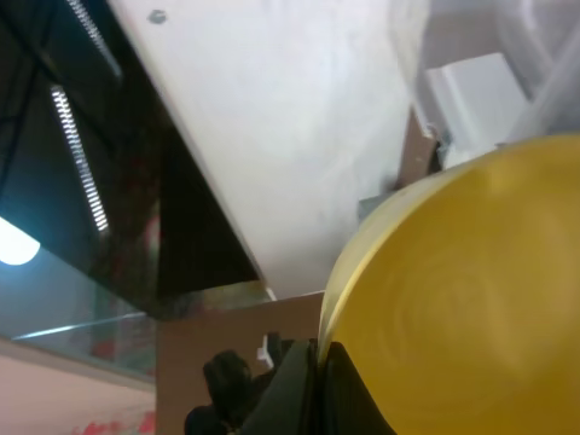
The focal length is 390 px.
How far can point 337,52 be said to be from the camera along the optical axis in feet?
1.775

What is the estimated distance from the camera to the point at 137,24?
480mm

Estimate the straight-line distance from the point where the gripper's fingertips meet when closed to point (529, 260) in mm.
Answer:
79

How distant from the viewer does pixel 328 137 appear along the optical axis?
27.26 inches

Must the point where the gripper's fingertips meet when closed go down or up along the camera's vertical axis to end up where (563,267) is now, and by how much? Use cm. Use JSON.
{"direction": "up", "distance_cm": 1.8}

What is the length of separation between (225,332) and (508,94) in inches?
46.83

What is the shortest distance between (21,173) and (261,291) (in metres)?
0.803

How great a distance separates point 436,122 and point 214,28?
33.2 centimetres

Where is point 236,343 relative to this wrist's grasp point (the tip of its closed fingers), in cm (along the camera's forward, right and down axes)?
(118.8, -17.8, 37.4)

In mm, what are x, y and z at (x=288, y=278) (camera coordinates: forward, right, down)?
(1203, -4, 186)

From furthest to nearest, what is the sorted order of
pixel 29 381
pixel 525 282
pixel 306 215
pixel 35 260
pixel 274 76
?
pixel 35 260 > pixel 29 381 > pixel 306 215 > pixel 274 76 > pixel 525 282

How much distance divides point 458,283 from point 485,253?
13mm

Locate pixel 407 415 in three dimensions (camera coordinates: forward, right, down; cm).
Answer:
(12.7, 3.9, 6.5)

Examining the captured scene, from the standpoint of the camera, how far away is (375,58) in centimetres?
55.9

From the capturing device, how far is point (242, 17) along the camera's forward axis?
0.479m

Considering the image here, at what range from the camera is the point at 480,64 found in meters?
0.292

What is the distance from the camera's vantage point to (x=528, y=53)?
29.3 centimetres

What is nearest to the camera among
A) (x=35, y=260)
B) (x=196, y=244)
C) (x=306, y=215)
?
(x=306, y=215)

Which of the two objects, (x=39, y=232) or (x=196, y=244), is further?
(x=39, y=232)

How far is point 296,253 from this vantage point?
107.0 centimetres

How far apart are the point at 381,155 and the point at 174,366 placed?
3.137ft

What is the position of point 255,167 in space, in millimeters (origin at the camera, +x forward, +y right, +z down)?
(737, -63, -93)

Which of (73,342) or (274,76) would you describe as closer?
(274,76)

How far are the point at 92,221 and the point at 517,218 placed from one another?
1435 millimetres

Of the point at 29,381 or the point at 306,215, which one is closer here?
the point at 306,215

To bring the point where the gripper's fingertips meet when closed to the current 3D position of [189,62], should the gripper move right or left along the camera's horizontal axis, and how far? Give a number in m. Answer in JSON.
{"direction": "left", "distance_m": 0.138}

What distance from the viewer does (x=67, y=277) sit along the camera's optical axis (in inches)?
61.78
